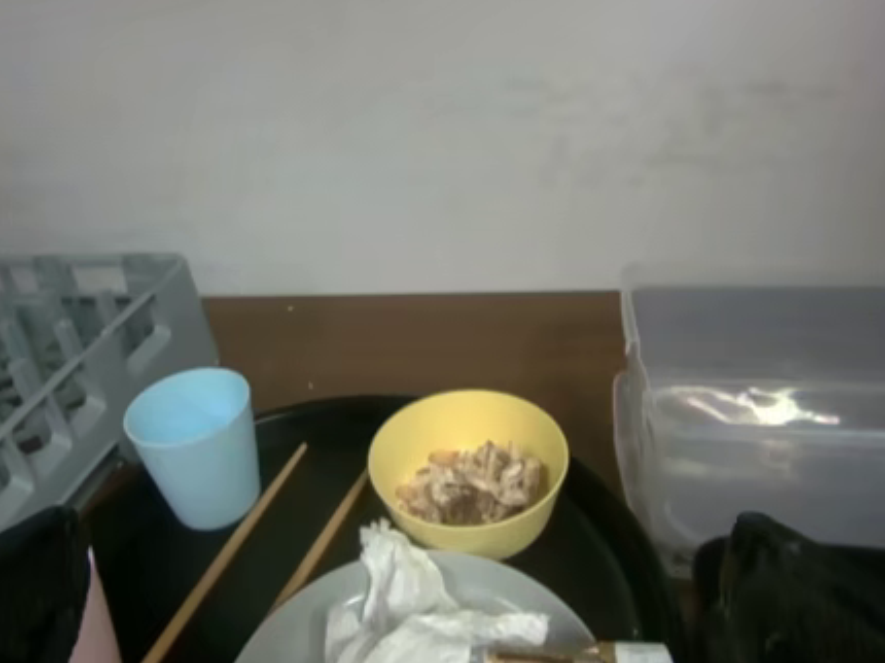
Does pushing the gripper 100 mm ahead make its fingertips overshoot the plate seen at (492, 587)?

no

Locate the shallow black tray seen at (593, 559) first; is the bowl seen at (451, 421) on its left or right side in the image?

left

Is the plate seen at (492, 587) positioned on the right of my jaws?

yes

